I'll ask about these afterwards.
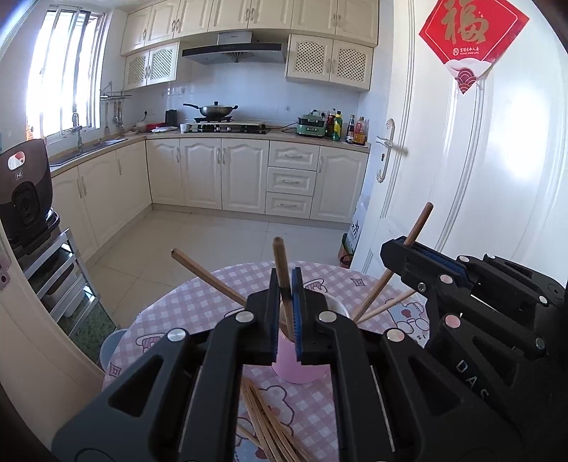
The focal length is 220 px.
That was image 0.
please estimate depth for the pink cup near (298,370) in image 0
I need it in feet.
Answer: 0.7
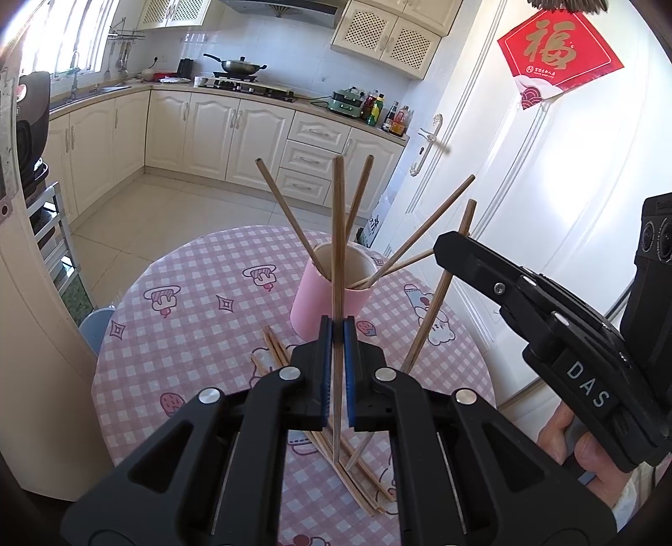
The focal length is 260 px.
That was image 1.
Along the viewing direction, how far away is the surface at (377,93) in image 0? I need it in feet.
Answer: 4.8
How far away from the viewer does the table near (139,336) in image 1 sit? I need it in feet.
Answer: 0.7
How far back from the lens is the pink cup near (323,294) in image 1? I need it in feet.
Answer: 0.9
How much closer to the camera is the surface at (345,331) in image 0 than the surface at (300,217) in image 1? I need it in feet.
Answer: 6.0
